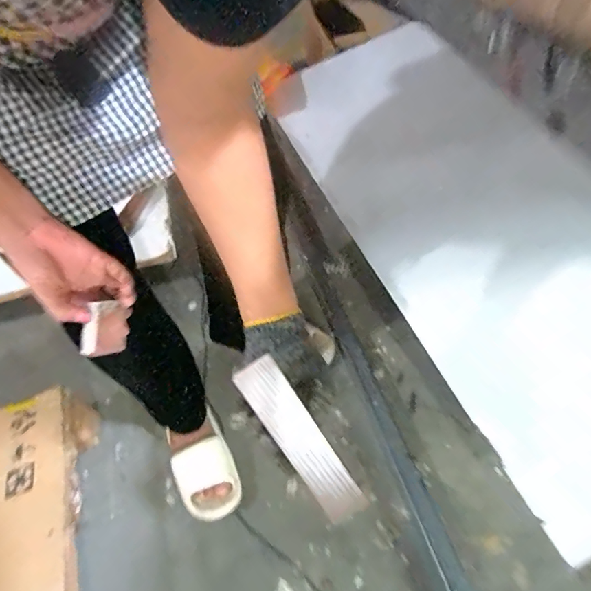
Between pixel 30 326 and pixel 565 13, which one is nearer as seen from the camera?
pixel 565 13

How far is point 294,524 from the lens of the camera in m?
0.834

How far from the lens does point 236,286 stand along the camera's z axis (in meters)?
0.470

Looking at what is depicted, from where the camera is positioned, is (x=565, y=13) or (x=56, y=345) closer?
(x=565, y=13)

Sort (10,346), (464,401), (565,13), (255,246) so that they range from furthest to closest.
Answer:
(10,346)
(464,401)
(255,246)
(565,13)

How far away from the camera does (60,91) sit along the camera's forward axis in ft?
1.519

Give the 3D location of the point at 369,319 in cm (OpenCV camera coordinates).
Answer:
(17.4, 5.8, 106.8)

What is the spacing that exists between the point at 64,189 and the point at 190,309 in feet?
2.188

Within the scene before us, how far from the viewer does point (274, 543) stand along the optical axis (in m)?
0.824

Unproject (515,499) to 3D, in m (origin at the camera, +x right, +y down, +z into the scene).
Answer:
(0.407, 0.376, 0.836)

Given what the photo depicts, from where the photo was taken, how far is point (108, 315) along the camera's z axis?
48.9 centimetres

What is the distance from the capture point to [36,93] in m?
0.453

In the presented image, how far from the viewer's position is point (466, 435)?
911mm

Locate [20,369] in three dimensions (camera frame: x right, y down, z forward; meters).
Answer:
(-0.700, 0.188, 1.155)

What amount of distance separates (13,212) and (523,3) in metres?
0.470

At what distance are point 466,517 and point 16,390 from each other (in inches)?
41.24

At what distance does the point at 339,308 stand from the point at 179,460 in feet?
1.591

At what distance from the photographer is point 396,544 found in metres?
0.793

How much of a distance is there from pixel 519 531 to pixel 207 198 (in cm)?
79.5

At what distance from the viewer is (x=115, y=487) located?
923mm

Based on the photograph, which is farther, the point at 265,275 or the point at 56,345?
the point at 56,345

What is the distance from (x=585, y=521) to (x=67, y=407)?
0.899 meters

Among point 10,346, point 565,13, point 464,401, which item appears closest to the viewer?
point 565,13
